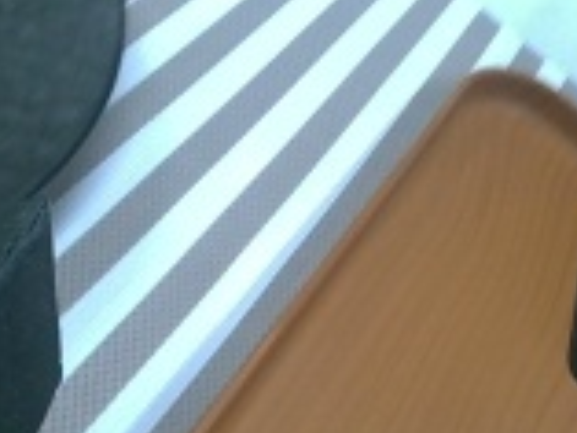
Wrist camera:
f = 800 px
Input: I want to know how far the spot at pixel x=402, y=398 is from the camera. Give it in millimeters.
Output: around 211 millimeters
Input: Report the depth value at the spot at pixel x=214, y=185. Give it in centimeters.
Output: around 22.9 centimeters
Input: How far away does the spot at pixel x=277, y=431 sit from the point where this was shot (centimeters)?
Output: around 19.0 centimeters
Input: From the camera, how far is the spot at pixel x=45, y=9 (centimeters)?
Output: around 21.4 centimeters
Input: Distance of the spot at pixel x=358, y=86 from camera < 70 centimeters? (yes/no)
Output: yes
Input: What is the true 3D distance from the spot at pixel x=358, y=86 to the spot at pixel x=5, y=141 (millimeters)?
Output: around 134 millimeters
